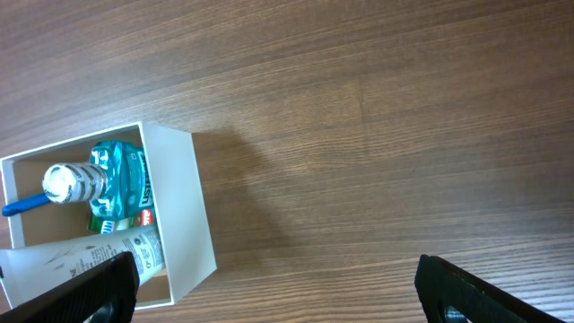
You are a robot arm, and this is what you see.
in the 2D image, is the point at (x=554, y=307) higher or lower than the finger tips In the 2D image, the point at (x=554, y=307) appears lower than the finger tips.
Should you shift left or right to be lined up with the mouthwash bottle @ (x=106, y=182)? Hmm, left.
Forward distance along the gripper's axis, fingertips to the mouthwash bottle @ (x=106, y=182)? Estimated 14.8 cm.
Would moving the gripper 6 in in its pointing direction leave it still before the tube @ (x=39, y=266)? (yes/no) no
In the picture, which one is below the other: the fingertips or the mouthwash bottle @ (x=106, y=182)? In the picture, the fingertips are below the mouthwash bottle @ (x=106, y=182).
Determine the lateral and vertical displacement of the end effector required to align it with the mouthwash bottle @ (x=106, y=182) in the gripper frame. It's 15.6 cm left and 5.1 cm down.
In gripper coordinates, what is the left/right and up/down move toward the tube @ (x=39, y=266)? Go 17.4 cm left and 8.1 cm down.
